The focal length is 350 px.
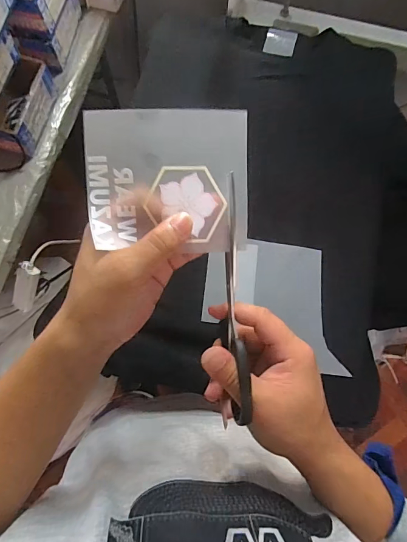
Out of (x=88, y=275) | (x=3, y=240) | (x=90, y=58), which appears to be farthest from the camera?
(x=90, y=58)

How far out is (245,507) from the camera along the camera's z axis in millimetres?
269

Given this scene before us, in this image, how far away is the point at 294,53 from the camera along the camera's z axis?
0.61 meters

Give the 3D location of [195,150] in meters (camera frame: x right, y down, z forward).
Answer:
(-0.006, -0.087, 0.252)

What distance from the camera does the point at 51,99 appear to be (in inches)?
26.89

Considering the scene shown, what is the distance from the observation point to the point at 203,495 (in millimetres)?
281

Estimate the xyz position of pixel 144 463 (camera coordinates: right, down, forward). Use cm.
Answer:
(-5.4, 17.7, 33.2)

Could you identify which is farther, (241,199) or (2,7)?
(2,7)

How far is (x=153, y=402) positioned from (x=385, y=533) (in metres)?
0.44

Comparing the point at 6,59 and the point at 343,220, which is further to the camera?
the point at 6,59

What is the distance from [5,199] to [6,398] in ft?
1.66

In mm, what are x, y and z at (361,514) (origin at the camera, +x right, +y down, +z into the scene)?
(113, 174, 265)

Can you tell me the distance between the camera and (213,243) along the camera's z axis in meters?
0.27

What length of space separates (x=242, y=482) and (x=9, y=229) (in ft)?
1.88

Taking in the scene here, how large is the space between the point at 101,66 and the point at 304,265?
92.9 centimetres

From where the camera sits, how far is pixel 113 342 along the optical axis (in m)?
0.27

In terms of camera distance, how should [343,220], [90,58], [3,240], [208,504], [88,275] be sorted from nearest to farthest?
[88,275] < [208,504] < [343,220] < [3,240] < [90,58]

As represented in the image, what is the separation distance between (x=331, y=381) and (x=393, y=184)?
15.55 inches

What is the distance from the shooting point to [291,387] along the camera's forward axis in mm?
263

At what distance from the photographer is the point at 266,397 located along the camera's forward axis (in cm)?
25.6

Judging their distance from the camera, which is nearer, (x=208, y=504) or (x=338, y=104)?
(x=208, y=504)

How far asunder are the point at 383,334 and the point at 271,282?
740 mm

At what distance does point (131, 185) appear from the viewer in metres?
0.25
